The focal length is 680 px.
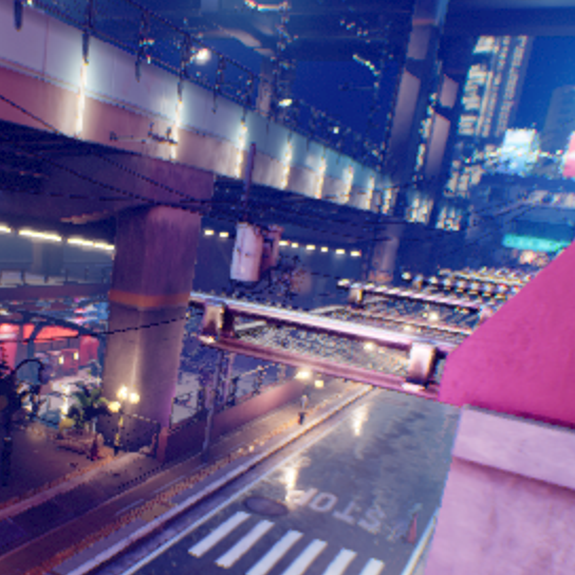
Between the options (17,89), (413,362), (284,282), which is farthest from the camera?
(284,282)

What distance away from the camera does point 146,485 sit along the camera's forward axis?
1874cm

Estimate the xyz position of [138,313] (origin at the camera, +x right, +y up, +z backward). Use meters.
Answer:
(-4.82, -0.87, -21.14)

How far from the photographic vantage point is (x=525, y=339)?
2.65 metres

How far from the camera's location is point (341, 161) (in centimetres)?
3927

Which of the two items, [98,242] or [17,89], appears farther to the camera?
[98,242]

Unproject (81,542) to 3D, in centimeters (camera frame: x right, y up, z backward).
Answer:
(-481, -598, -1469)

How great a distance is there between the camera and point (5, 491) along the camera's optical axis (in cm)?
1603

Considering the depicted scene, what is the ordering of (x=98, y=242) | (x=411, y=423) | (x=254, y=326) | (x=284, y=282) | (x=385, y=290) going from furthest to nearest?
(x=411, y=423) > (x=98, y=242) > (x=284, y=282) > (x=385, y=290) > (x=254, y=326)

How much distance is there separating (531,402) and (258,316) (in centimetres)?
116

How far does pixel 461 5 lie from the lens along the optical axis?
53.7m

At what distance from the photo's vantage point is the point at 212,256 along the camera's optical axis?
2604 inches

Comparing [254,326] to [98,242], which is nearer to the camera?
[254,326]

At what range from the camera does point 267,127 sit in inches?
1145

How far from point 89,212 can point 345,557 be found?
12.6 meters

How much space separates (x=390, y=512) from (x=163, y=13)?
52658 millimetres

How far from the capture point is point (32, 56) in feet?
51.3

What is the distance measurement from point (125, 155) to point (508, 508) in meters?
19.2

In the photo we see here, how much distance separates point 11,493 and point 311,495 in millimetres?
9347

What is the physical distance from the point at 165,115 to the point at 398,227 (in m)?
32.7

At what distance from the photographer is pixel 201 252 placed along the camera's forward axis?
218 feet

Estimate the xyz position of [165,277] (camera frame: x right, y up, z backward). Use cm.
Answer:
(-404, 26, -2183)

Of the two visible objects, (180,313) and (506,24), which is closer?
(180,313)
